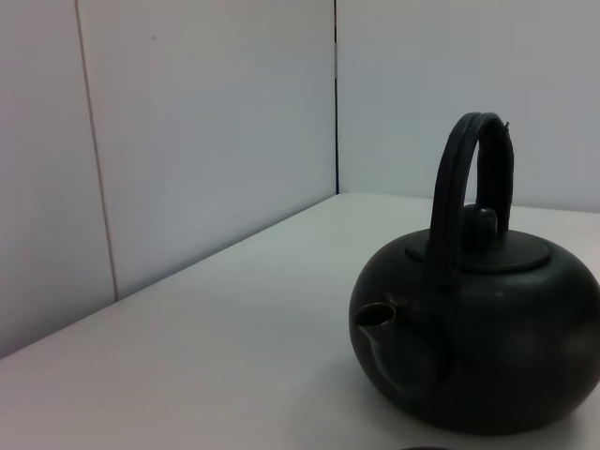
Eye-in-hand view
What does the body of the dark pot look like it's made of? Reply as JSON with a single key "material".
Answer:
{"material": "ceramic or metal"}
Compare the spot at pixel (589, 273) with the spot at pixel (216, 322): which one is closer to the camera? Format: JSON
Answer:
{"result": "spot at pixel (589, 273)"}
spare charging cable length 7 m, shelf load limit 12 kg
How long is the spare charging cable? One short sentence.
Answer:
The spare charging cable is 7 m long.
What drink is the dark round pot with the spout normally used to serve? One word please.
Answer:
Tea
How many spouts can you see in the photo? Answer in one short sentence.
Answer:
There is one spout visible.
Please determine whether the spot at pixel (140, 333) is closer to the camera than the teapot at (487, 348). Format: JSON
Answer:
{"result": false}
